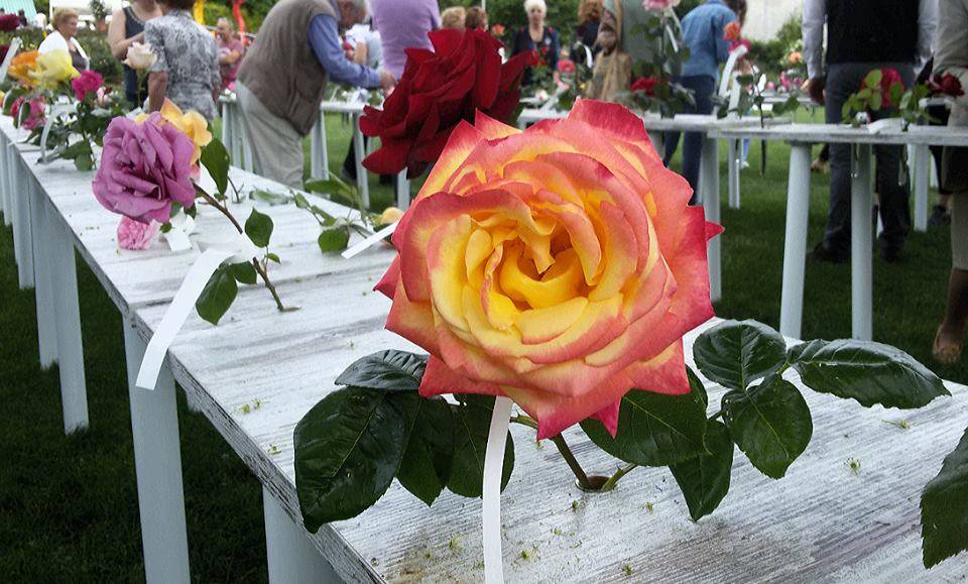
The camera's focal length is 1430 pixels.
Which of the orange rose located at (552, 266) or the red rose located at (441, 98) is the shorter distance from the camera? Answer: the orange rose
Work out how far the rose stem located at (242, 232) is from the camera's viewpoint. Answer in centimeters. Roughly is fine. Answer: Estimated at 105 centimeters.
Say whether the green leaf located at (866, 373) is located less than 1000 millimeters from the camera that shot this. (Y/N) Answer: Y
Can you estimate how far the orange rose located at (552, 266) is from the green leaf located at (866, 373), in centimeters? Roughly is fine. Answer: Close to 17 centimeters.
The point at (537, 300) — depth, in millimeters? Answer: Maybe 518 millimeters.
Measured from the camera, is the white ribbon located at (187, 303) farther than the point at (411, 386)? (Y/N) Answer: Y
